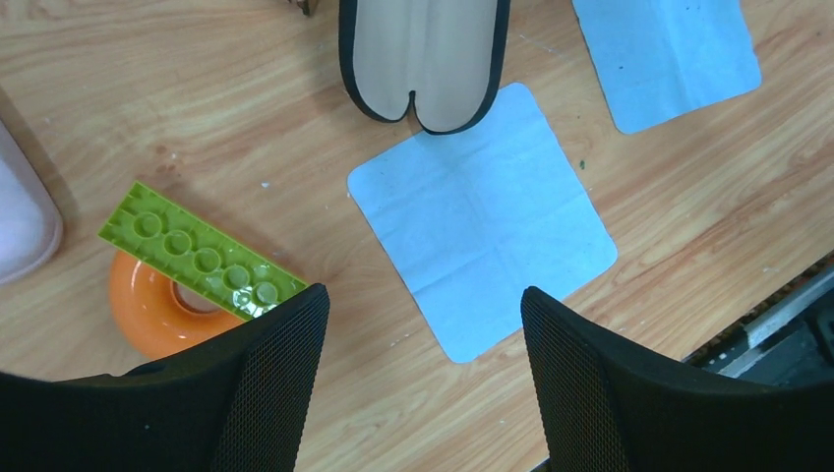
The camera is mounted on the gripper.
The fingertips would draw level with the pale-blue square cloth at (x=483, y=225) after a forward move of 3.9 inches.
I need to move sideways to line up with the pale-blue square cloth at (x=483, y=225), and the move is 1.4 inches right.
